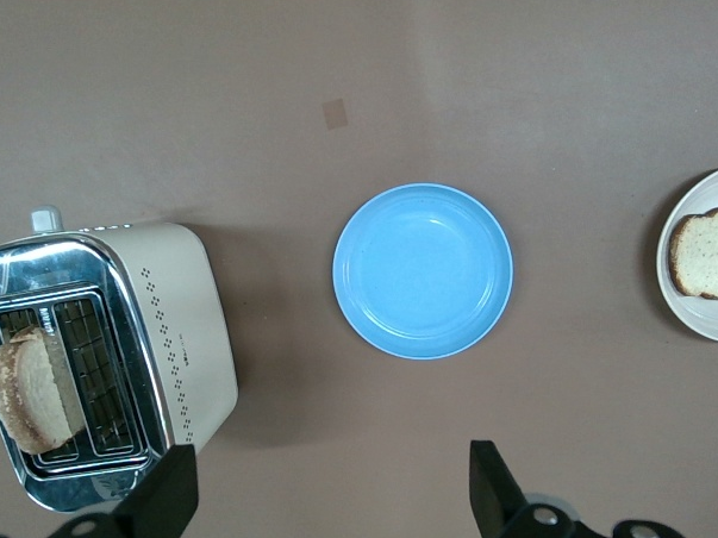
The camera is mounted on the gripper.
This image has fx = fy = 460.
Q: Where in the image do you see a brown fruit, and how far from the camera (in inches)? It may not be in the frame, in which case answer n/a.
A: n/a
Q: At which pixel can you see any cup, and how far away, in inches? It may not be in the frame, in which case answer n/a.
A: n/a
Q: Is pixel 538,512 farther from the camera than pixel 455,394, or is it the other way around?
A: pixel 455,394
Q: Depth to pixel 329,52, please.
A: 20.0 inches
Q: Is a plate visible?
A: yes
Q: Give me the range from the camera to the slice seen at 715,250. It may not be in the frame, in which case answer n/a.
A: 19.2 inches
